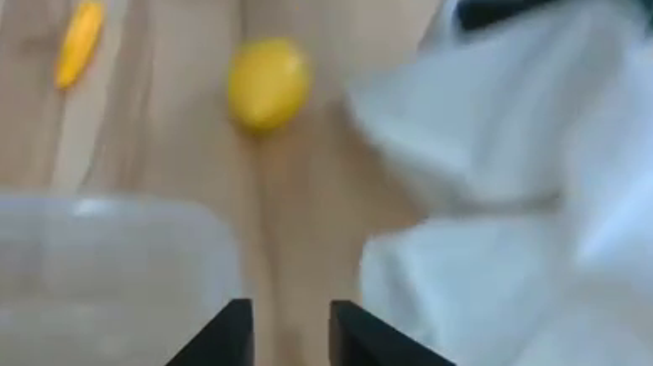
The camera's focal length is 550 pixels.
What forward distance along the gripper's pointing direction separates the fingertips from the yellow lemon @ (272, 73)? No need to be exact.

7 inches forward.

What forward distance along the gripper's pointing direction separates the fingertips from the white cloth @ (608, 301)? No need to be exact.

3 inches forward.

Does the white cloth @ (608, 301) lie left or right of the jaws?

Right, judging by the image.

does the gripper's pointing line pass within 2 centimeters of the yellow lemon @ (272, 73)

no

